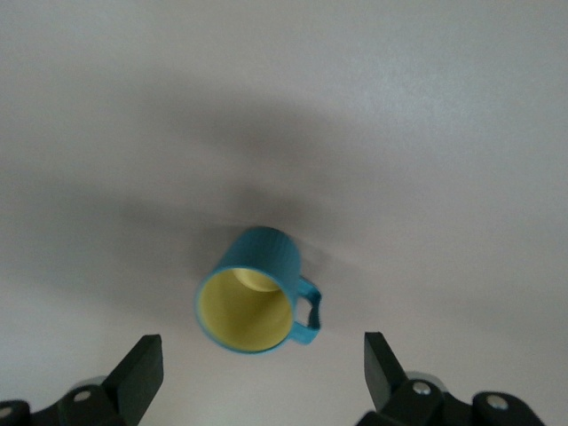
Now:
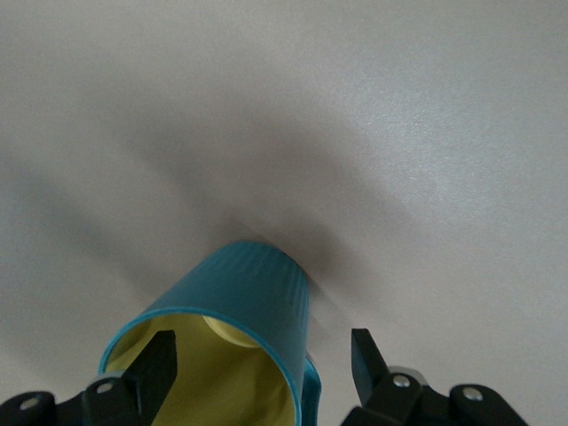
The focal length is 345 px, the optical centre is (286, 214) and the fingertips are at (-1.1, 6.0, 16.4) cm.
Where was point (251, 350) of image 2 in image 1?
[272, 293]
